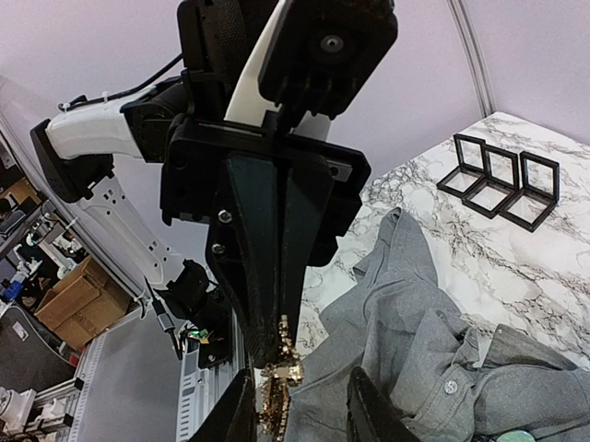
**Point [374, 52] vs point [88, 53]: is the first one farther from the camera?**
No.

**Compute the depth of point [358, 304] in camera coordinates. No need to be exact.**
0.39m.

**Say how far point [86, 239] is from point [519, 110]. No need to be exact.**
1.06m.

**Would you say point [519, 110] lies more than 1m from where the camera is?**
No.

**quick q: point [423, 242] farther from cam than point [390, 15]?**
Yes.

